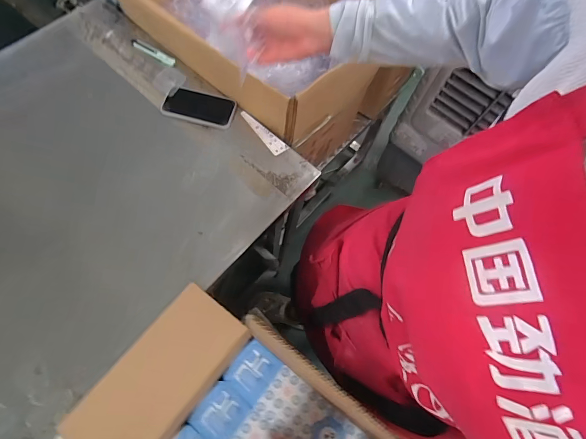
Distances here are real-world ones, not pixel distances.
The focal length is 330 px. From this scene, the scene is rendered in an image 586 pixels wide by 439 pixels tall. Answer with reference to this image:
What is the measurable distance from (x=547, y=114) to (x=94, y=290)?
68.0 centimetres

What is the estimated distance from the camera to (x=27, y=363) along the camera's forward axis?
1.658 ft

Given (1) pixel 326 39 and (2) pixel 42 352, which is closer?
(1) pixel 326 39

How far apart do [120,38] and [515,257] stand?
88.1 cm

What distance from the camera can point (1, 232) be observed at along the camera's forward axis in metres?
0.59

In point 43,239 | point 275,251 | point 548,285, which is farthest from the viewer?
point 275,251

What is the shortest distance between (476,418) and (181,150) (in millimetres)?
629

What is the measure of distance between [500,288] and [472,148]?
0.10m

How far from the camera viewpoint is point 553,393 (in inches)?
7.23

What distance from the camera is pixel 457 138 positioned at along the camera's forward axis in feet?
3.58

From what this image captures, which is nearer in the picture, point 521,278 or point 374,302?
point 521,278

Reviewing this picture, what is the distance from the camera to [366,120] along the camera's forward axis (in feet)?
3.82

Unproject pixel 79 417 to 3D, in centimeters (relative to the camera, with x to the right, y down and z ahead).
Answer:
(-29.9, 27.6, 45.5)

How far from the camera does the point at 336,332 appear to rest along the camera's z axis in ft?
1.75

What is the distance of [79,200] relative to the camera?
66.8 cm

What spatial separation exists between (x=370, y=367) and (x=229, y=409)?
0.952ft

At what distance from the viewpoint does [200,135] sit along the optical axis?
66.4 cm

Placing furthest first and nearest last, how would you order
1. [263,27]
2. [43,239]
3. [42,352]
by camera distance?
[43,239] → [42,352] → [263,27]

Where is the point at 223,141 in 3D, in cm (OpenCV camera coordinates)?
(-14.1, -15.8, 66.2)

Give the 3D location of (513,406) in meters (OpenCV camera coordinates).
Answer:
(0.126, 0.107, 0.199)

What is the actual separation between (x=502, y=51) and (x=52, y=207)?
0.76 metres

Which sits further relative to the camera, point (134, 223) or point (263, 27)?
point (134, 223)

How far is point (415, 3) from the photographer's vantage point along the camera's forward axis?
38.8 cm
